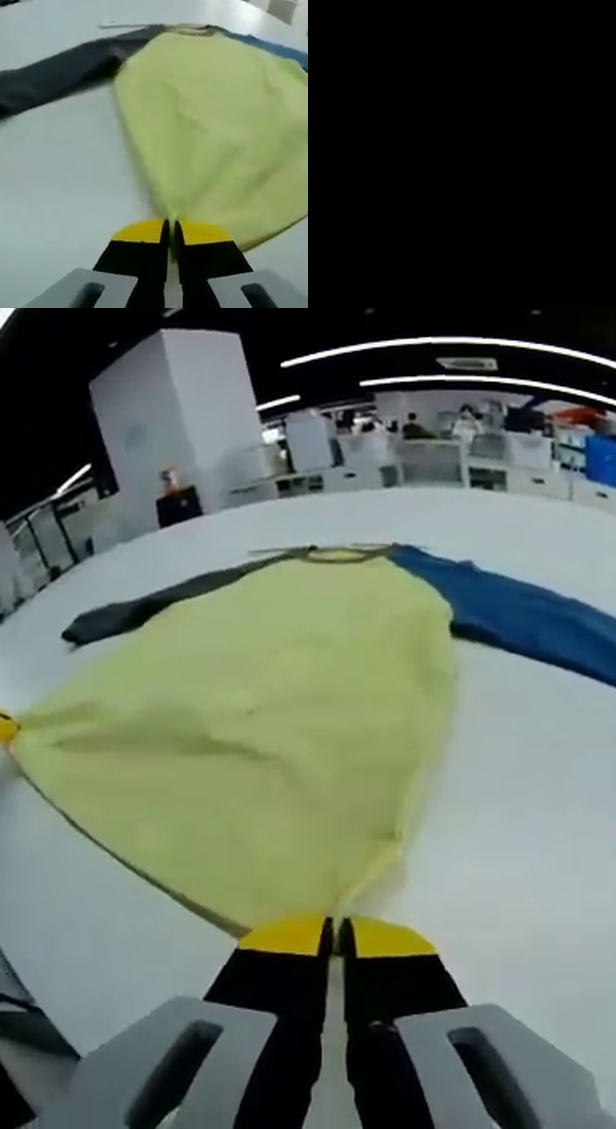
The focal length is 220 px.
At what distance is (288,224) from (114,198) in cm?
14.0

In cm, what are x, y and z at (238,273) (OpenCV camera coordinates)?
(3.0, 4.5, 6.7)

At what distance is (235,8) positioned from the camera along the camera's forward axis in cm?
66.2

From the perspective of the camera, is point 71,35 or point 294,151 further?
point 71,35

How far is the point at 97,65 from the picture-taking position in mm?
265

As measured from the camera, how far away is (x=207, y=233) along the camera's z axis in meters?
0.098

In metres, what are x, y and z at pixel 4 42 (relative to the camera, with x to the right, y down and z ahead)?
(-0.348, -0.235, 0.360)

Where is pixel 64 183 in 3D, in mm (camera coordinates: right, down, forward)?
(-74, 25, 169)

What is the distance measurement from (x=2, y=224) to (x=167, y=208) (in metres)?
0.133

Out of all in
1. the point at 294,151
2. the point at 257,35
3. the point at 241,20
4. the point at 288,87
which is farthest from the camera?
the point at 241,20

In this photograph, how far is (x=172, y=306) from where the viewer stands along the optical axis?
0.116 meters

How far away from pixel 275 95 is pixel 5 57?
1.514ft

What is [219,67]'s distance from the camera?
0.973 ft

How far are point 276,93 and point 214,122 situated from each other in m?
0.136

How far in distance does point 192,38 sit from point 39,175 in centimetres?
34.7

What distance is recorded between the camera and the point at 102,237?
0.471 feet

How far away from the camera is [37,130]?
0.203 metres

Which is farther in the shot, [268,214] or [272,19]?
[272,19]

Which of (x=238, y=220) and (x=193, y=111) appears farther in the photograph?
(x=193, y=111)

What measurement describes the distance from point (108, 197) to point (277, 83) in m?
0.288

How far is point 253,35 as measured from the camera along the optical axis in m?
0.451

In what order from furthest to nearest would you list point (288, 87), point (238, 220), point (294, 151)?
point (288, 87) → point (294, 151) → point (238, 220)

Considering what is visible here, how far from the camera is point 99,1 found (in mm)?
581
